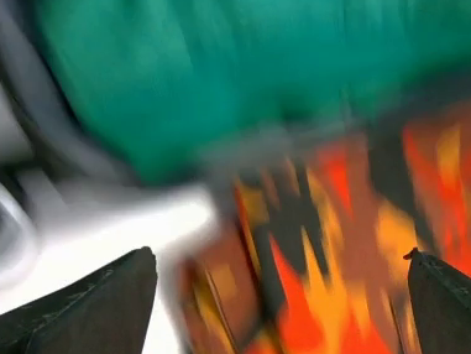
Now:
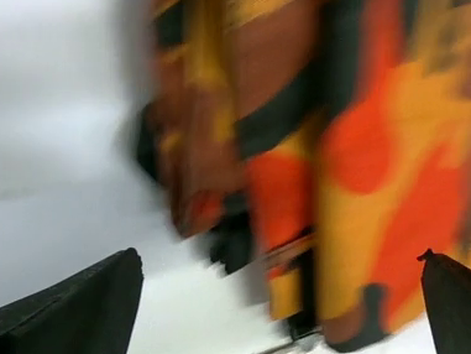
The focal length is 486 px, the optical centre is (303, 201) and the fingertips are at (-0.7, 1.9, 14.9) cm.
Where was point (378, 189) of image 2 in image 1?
[322, 352]
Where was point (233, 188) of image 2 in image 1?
out of view
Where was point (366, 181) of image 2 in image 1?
[311, 346]
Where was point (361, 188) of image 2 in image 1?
[310, 351]
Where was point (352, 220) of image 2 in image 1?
out of view
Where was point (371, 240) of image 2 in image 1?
out of view
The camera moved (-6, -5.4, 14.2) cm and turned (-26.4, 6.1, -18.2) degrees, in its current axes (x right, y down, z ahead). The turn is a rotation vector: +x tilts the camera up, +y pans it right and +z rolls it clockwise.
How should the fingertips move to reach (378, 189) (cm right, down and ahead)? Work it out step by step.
Match in image 1: (322, 352)
Lens distortion: small
Without the rotation = (322, 352) rotated by (26.4, -6.1, 18.2) degrees = (259, 117)
Disparity in x = 259 - 378 = -119 px
Pixels from centre = 259 - 303 = -44 px
Depth = (focal length * move right - pixels from centre * move ahead) / disparity = (486 * (-6) - (-44) * 14.2) / (-119) = (-2916 - (-624.8)) / (-119) = -2291.2 / (-119) = 19.3 cm
Right of the camera = (x - centre x) * depth / focal length = (378 - 303) * 19.3 / 486 = 3.0 cm
Down from the camera = (y - centre y) * depth / focal length = (189 - 201) * 19.3 / 486 = -0.5 cm
Offset = (right, down, depth) - fingertips = (3.0, -0.5, 19.3) - (-0.7, 1.9, 14.9) = (3.7, -2.4, 4.4) cm
If I closed now, would that point be between the fingertips? no
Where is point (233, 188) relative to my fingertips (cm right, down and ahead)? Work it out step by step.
Match in image 1: out of view, so can't triangulate
Estimated depth: about 17.8 cm
Right of the camera = (x - centre x) * depth / focal length = (233 - 303) * 17.8 / 486 = -2.6 cm
Down from the camera = (y - centre y) * depth / focal length = (188 - 201) * 17.8 / 486 = -0.5 cm
Offset = (right, down, depth) - fingertips = (-2.6, -0.5, 17.8) - (-0.7, 1.9, 14.9) = (-1.9, -2.4, 2.9) cm
If I closed now, would that point be between the fingertips? no
